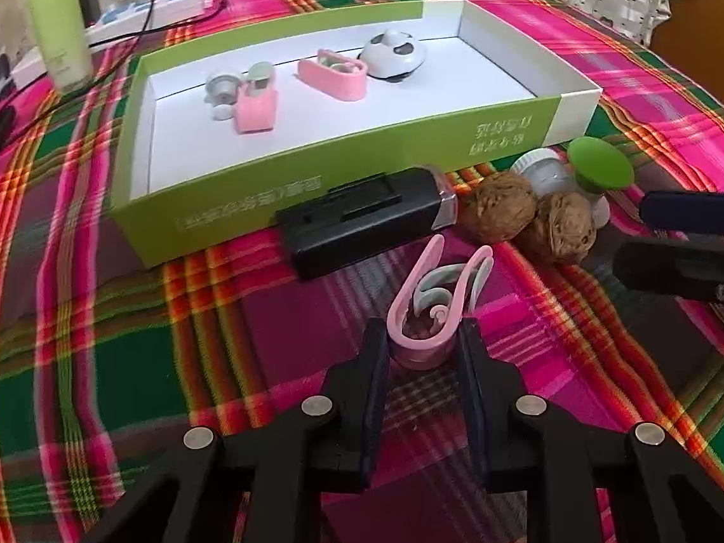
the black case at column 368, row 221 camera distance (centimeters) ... 13.7
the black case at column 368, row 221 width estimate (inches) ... 1.1
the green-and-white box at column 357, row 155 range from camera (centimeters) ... 14.6
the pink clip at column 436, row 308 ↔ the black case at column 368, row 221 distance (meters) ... 0.039
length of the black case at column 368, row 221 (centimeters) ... 6.4
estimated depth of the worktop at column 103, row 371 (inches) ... 4.0
